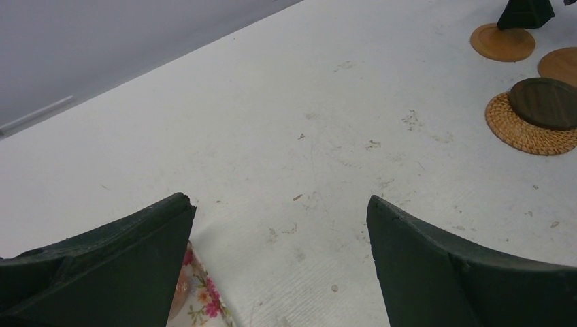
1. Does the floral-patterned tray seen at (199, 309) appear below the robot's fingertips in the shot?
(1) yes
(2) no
(1)
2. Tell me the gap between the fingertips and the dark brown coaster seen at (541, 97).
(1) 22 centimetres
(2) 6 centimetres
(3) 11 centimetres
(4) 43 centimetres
(4)
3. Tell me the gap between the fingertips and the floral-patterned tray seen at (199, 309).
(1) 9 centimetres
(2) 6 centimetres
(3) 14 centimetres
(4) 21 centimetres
(4)
